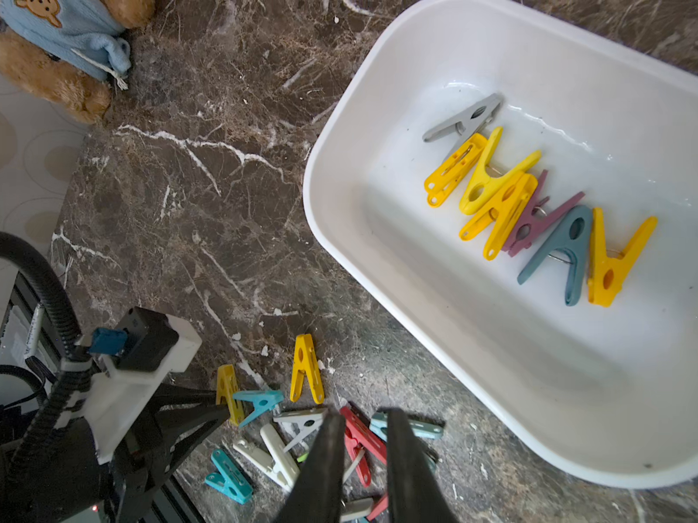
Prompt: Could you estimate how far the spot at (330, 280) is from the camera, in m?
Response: Approx. 0.266 m

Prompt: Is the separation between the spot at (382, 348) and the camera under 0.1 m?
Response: Nope

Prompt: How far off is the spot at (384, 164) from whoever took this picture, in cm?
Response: Approx. 24.4 cm

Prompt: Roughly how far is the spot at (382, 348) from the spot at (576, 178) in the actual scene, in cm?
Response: Approx. 17.9 cm

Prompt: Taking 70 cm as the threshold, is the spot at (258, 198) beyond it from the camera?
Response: Nope

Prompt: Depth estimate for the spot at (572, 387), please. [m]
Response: Approx. 0.179 m

